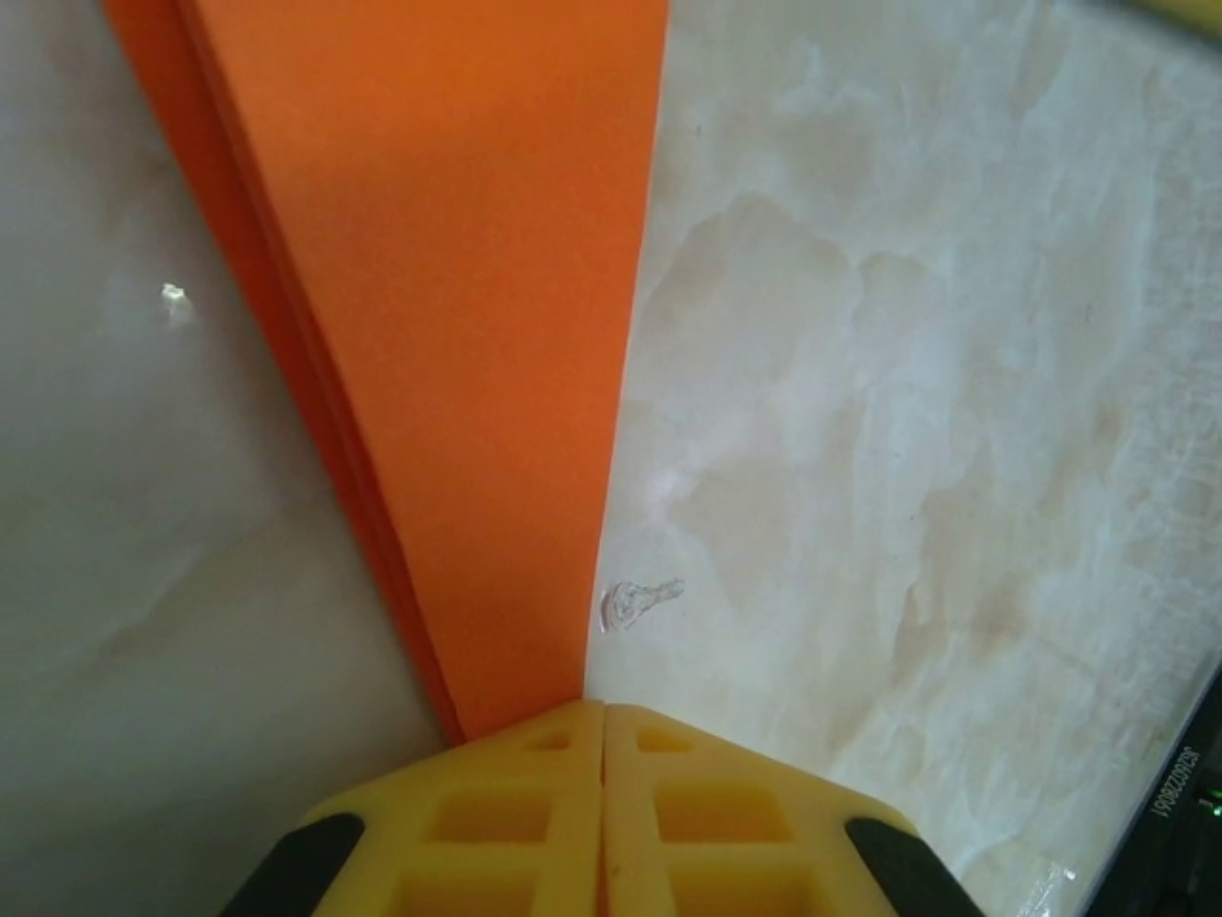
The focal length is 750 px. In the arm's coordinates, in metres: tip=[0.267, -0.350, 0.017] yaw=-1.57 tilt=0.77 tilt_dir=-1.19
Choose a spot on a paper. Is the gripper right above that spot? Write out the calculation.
Paper: at (459, 344)
Going straight down, the gripper lands at: (593, 732)
Error right in the picture: about -0.020 m
Error up in the picture: about 0.049 m
Picture right, in the arm's axes = (cos(yaw), sin(yaw)) = (cos(-1.57), sin(-1.57)) = (0.001, -1.000)
Picture up, in the arm's axes = (-sin(yaw), cos(yaw)) = (1.000, 0.001)
Move = error right * picture right + error up * picture up = -0.020 * (0.001, -1.000) + 0.049 * (1.000, 0.001) = (0.049, 0.020) m
Target = tip + move = (0.267, -0.350) + (0.049, 0.020) = (0.316, -0.330) m
Length of the move = sqrt(0.049^2 + 0.020^2) = 0.053 m
Lined up (within 0.02 m)? 0.053 >= 0.02, so no
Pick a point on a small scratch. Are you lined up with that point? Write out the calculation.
Small scratch: at (640, 602)
Going straight down, the gripper lands at: (593, 732)
Error right in the picture: about 0.008 m
Error up in the picture: about 0.015 m
Picture right, in the arm's axes = (cos(yaw), sin(yaw)) = (cos(-1.57), sin(-1.57)) = (0.001, -1.000)
Picture up, in the arm's axes = (-sin(yaw), cos(yaw)) = (1.000, 0.001)
Move = error right * picture right + error up * picture up = 0.008 * (0.001, -1.000) + 0.015 * (1.000, 0.001) = (0.015, -0.008) m
Target = tip + move = (0.267, -0.350) + (0.015, -0.008) = (0.282, -0.358) m
Length of the move = sqrt(0.015^2 + (-0.008)^2) = 0.017 m
Lined up (within 0.02 m)? 0.017 < 0.02, so yes
